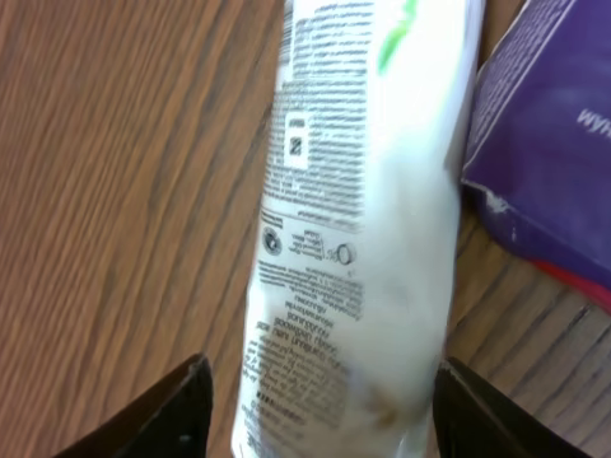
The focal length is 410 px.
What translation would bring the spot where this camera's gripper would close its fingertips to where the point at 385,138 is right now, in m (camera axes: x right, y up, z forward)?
(0.015, 0.056, 0.000)

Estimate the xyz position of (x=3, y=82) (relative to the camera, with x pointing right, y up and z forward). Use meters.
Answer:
(-0.124, 0.061, 0.173)

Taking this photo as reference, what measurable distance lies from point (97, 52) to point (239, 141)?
0.07 m

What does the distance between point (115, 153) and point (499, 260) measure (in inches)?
5.66

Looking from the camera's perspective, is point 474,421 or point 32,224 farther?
point 32,224

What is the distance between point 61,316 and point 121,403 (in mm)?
45

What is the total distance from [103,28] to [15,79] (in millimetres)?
47

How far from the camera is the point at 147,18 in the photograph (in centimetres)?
15.1

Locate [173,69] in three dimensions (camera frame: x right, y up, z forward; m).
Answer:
(-0.048, 0.058, 0.151)

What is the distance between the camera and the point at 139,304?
0.17m

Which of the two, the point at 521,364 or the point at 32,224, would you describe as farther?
the point at 32,224

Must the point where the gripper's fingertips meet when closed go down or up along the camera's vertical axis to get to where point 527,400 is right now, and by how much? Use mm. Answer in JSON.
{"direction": "down", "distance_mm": 20}

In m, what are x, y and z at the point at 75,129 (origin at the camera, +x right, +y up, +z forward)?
(-0.091, 0.040, 0.166)

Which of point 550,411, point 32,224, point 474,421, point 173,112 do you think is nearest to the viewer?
point 474,421

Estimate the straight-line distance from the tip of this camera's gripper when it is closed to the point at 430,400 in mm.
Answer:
29

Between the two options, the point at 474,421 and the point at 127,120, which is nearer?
the point at 474,421

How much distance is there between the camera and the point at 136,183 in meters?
0.16

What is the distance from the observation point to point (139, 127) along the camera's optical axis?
15.8 cm

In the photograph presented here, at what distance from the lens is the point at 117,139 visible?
16.1 centimetres

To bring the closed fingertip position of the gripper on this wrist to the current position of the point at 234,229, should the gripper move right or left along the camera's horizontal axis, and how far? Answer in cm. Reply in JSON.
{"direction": "left", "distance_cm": 2.9}

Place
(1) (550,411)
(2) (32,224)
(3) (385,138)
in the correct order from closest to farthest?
(3) (385,138) → (1) (550,411) → (2) (32,224)

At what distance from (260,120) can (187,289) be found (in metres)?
0.07

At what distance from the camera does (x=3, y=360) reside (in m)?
0.19

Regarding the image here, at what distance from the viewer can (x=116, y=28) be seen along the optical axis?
15.5 centimetres

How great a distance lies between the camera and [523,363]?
0.418 feet

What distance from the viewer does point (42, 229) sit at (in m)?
0.17

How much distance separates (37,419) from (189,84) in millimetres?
163
